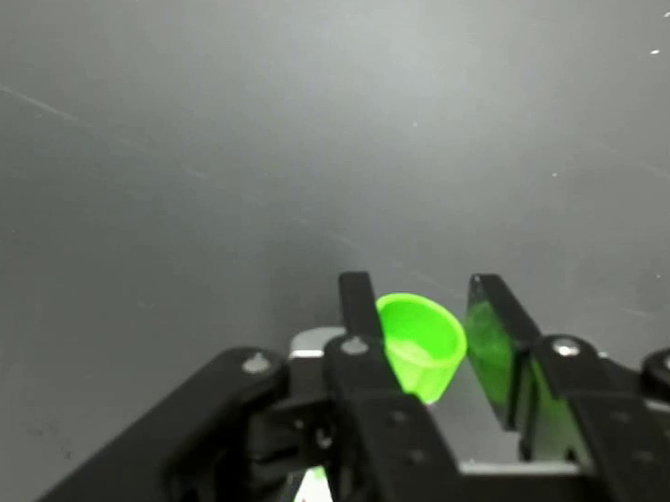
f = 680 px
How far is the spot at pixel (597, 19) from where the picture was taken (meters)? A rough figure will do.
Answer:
0.23m
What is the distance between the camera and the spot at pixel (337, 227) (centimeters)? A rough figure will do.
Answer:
24cm
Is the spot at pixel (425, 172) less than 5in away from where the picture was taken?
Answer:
no
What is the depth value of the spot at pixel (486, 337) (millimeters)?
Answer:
159mm
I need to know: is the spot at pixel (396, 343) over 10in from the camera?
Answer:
no
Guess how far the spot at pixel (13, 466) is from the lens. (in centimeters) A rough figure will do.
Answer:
25cm
